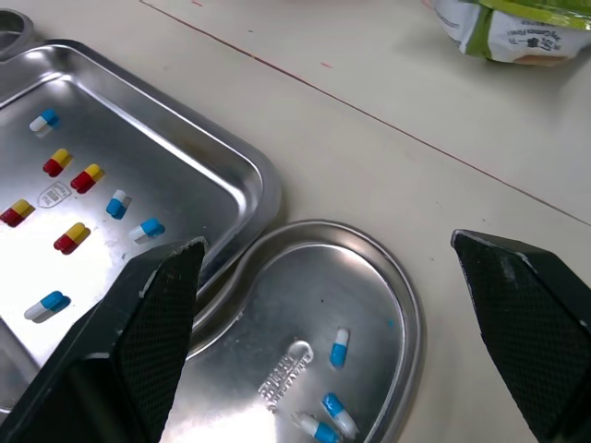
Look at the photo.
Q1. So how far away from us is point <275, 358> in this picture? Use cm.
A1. Point <275, 358> sits about 19.7 cm away.

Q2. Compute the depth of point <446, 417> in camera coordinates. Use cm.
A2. The camera is 17.6 cm from point <446, 417>.

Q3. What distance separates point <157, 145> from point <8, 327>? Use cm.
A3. Best guess: 15.8 cm.

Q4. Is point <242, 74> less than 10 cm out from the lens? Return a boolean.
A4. False

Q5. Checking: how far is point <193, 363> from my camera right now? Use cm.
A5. It's about 19.5 cm away.

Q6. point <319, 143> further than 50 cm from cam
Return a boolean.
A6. False

